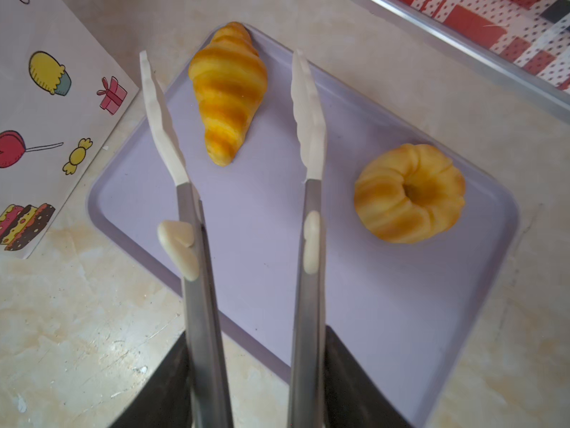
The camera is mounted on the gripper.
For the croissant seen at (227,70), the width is 0.076 meters.
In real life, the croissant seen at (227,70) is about 0.117 meters long.
